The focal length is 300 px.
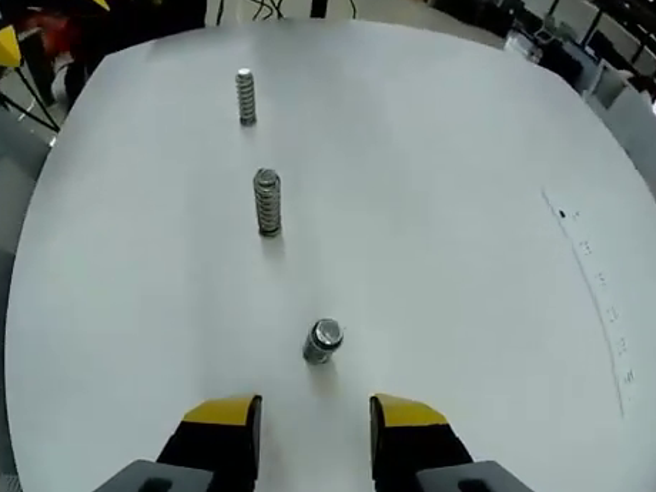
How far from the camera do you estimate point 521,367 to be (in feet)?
0.609

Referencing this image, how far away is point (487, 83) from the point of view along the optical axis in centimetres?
41.5

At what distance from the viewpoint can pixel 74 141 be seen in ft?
0.802

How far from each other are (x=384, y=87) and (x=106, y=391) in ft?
1.353

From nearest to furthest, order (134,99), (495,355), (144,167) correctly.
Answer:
(495,355), (144,167), (134,99)

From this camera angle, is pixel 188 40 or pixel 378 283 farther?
pixel 188 40

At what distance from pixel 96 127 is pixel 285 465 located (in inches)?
15.18

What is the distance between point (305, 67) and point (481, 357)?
372 millimetres

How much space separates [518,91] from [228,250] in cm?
57.7

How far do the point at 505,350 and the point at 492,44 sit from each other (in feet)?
14.273

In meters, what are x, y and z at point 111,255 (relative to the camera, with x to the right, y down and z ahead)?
(-0.164, 0.005, 0.188)

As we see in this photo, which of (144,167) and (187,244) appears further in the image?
(144,167)

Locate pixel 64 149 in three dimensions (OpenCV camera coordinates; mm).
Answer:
(-303, -122, 239)

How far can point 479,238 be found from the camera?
23.8 cm

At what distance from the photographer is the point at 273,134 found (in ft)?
0.874

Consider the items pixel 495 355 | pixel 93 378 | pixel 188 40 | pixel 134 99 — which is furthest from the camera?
pixel 188 40

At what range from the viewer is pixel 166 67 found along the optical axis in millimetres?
326

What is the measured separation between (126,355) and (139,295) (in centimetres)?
4.3

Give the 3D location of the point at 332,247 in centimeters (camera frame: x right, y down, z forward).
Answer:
(0.4, 0.1, 21.5)

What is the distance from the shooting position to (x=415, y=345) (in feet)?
0.612

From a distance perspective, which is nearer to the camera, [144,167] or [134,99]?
[144,167]

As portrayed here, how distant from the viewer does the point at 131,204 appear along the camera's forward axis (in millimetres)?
212

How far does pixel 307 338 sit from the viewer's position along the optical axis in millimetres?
179
